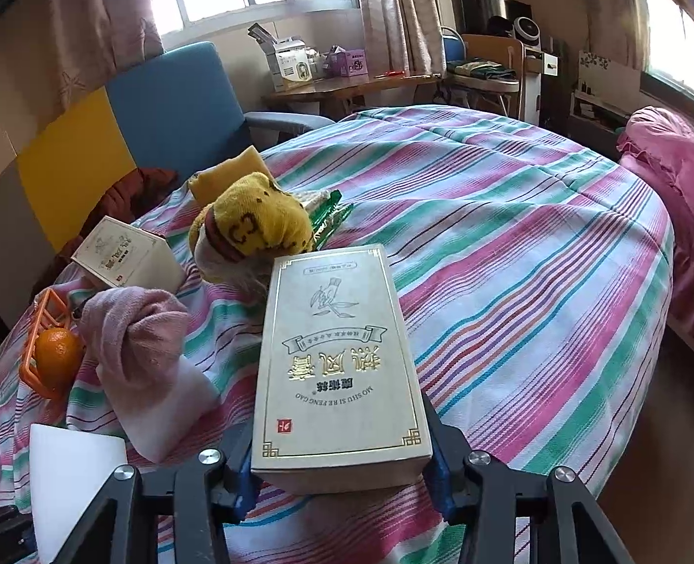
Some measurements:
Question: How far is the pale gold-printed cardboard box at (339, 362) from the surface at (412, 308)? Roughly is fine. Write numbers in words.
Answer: eight centimetres

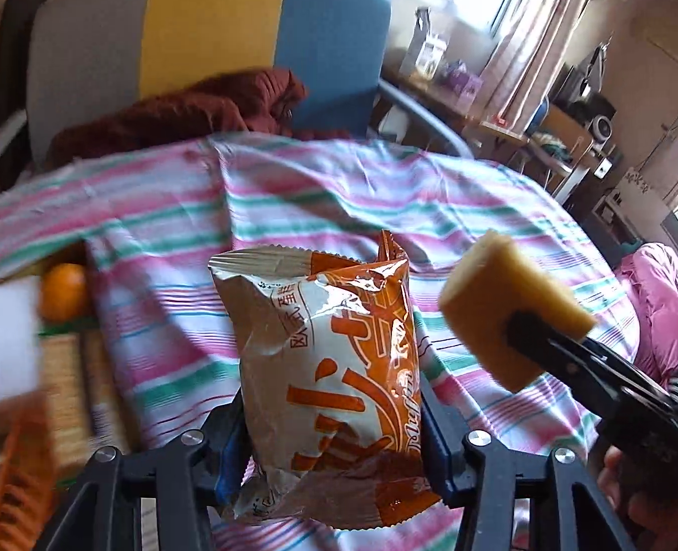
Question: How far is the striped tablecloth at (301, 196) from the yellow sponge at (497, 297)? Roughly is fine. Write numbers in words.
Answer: twenty-five centimetres

